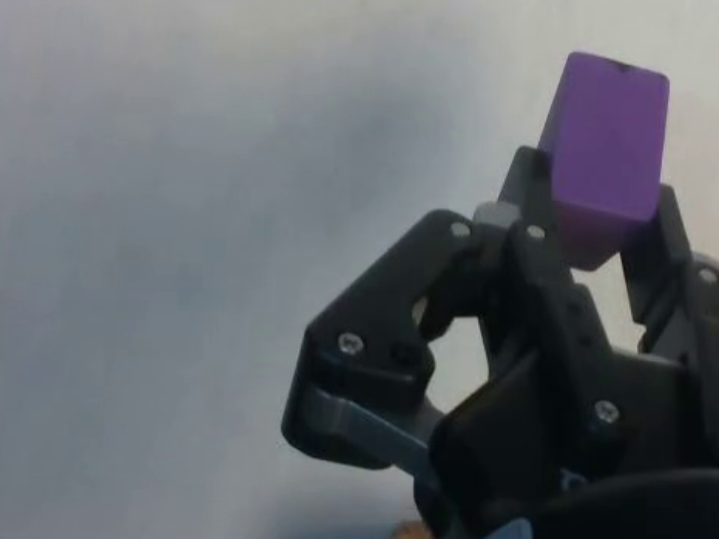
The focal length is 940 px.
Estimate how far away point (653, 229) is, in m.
0.21
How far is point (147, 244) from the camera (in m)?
0.36
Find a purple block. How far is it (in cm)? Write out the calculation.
Location: (600, 142)
Opposite edges: (588, 269), (610, 60)
Size in pixels = √((610 − 588)² + (269 − 60)²) = 210 px
Real size ≈ 4.9 cm
Depth = focal length × real size ÷ size in pixels = 940 × 4.9 ÷ 210 = 21.9 cm
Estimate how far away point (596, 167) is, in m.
0.21
